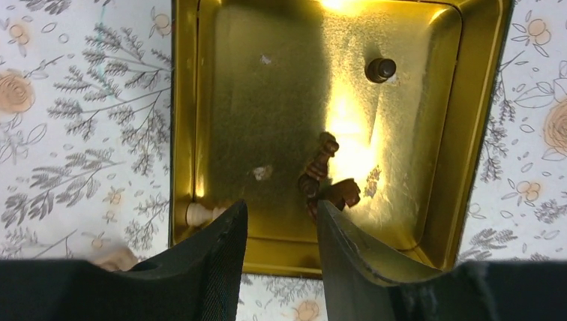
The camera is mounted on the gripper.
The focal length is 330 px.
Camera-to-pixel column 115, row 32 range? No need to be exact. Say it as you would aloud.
twenty-two centimetres

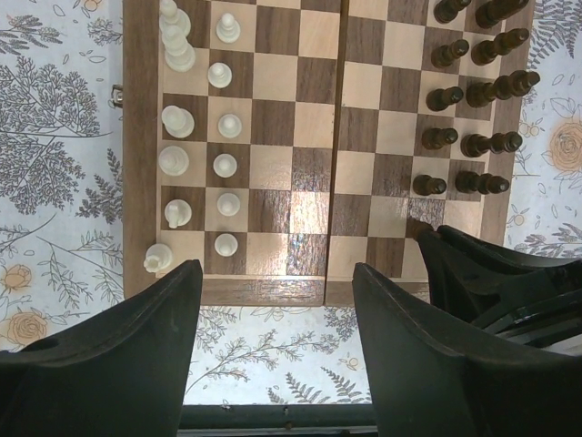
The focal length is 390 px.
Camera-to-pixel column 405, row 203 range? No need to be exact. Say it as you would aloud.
twenty-nine centimetres

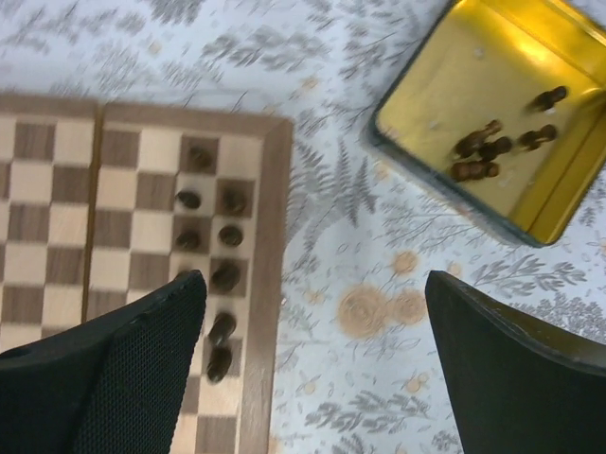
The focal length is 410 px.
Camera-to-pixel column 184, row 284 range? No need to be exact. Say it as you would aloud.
thirteen centimetres

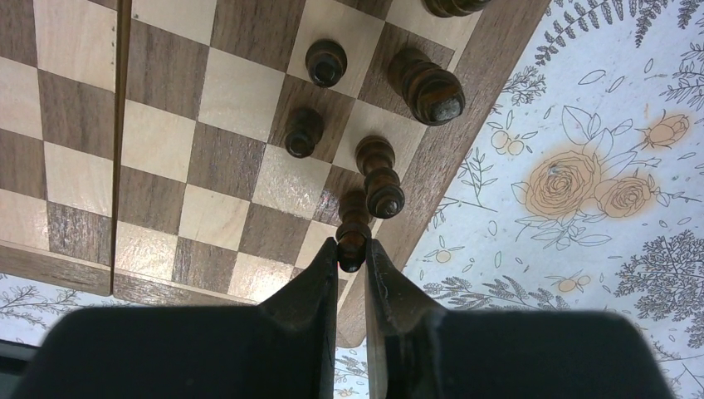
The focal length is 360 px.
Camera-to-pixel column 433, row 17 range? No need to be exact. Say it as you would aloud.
thirteen centimetres

